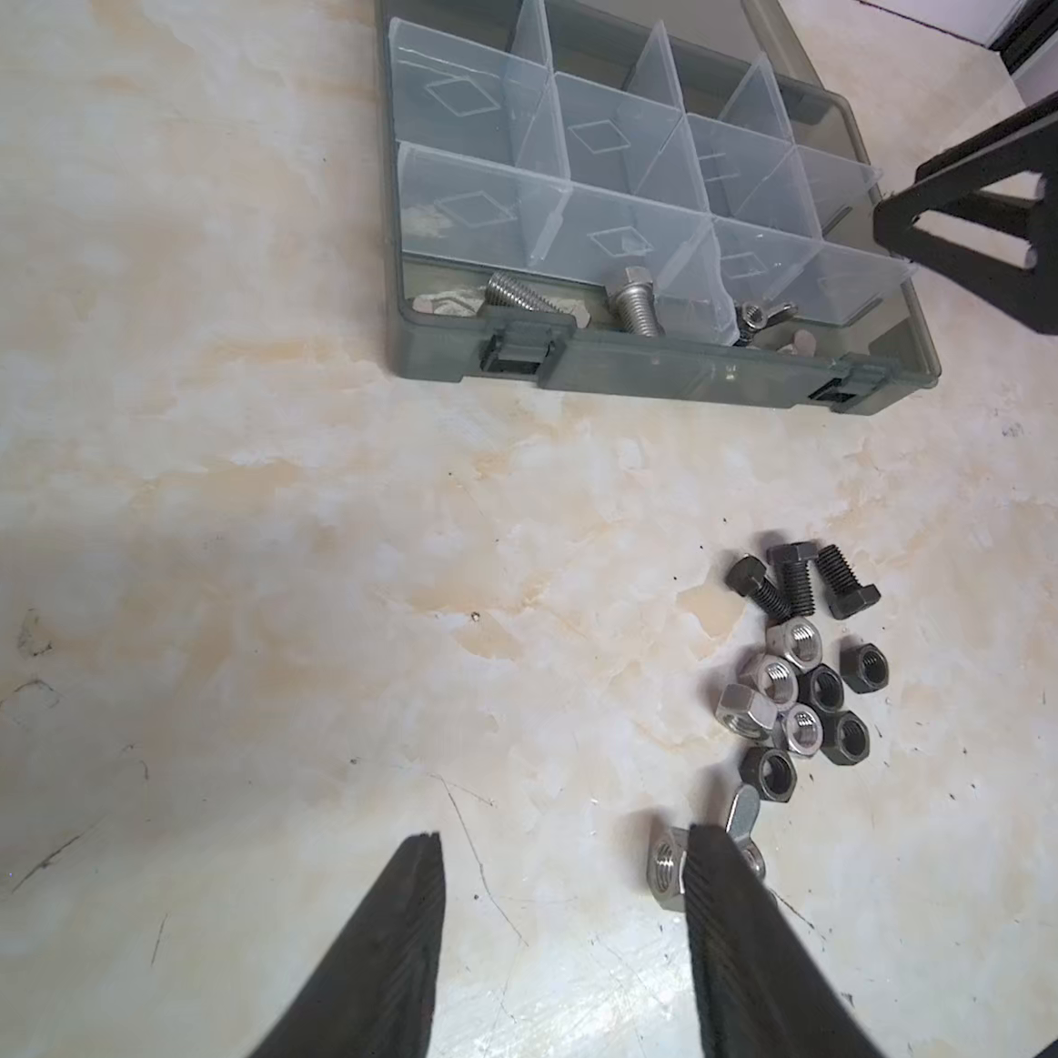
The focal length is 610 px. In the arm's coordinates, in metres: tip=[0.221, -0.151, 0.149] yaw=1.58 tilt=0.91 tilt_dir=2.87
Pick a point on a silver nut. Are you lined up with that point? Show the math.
Silver nut: pixel (796, 642)
Spot straight below the gripper: (415, 831)
Offset right in the picture ≈ 0.179 m
Offset up in the picture ≈ 0.075 m
Picture right, in the arm's axes = (cos(yaw), sin(yaw)) = (cos(1.58), sin(1.58)) = (-0.009, 1.000)
Picture up, in the arm's axes = (-sin(yaw), cos(yaw)) = (-1.000, -0.009)
Move = offset right × picture right + offset up × picture up = 0.179 × (-0.009, 1.000) + 0.075 × (-1.000, -0.009) = (-0.077, 0.178) m
Target = tip + move = (0.221, -0.151) + (-0.077, 0.178) = (0.144, 0.027) m
Distance to move = √((-0.077)² + 0.178²) = 0.194 m
Lined up (within 0.02 m)? 0.194 ≥ 0.02, so no
